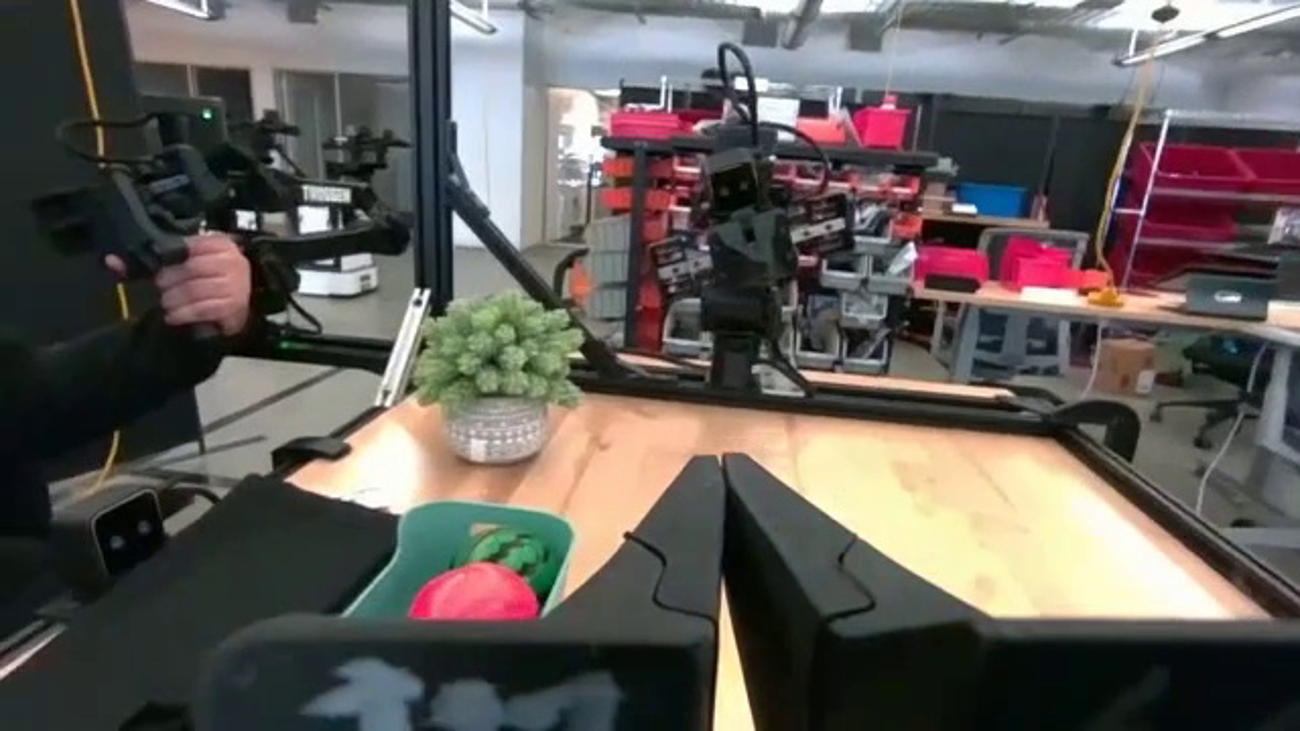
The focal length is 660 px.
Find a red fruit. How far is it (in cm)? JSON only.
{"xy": [480, 591], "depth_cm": 29.5}
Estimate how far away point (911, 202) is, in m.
2.04
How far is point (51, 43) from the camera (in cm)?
179.7
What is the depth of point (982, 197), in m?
3.48
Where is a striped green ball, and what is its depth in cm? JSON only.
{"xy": [508, 547], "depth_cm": 34.9}
